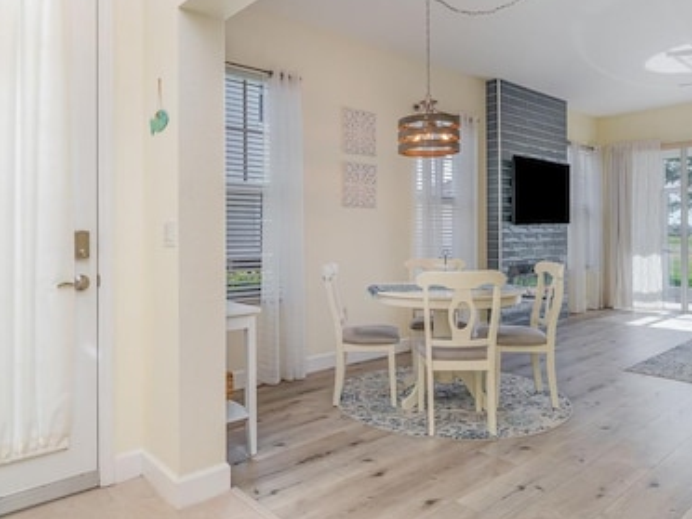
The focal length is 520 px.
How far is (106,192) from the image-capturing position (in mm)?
2330

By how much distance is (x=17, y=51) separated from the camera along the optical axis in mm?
2073

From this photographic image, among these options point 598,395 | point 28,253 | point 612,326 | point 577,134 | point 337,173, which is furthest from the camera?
point 577,134

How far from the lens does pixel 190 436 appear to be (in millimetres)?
2265

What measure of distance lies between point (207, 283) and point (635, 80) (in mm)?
5852

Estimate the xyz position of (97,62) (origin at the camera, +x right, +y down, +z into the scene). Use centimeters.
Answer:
(-112, -89, 229)

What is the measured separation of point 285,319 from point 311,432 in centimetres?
117

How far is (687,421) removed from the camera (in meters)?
3.22

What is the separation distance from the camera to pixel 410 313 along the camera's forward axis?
16.6 feet

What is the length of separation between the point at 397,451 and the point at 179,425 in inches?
46.6

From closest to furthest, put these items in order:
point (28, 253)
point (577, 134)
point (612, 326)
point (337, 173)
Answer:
1. point (28, 253)
2. point (337, 173)
3. point (612, 326)
4. point (577, 134)

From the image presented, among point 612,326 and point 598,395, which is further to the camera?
point 612,326

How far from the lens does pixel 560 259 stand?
681 cm

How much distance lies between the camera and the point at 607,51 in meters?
4.92

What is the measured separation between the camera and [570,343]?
544cm

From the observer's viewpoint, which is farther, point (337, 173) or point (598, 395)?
point (337, 173)

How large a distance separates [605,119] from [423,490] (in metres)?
7.44

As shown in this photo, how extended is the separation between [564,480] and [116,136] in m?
2.63

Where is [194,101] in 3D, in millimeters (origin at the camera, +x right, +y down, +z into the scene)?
(-658, -689, 2206)

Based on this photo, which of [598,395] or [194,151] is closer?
[194,151]

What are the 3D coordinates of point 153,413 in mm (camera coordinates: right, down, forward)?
(-891, 708, 2418)

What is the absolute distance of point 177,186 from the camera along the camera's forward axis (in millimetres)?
2186

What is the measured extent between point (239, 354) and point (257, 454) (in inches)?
45.7
